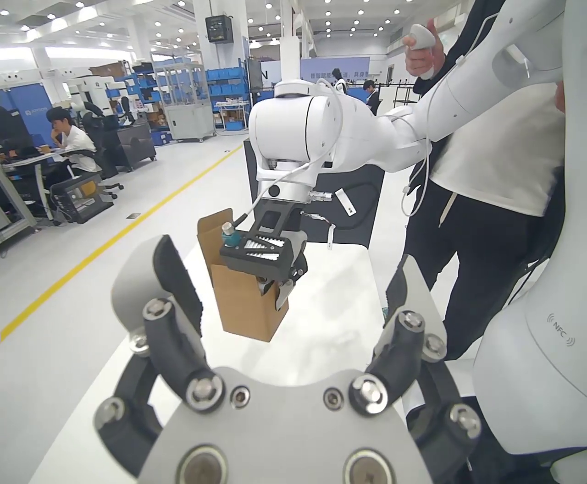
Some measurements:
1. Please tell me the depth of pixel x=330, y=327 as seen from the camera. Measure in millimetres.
495 mm
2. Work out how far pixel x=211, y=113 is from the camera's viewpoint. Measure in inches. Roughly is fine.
213 in
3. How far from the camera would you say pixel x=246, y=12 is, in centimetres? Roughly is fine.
542 cm
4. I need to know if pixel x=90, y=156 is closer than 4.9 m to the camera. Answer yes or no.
Yes
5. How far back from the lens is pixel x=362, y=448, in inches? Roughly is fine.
2 in
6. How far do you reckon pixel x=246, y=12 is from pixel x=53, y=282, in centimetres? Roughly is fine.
759 cm
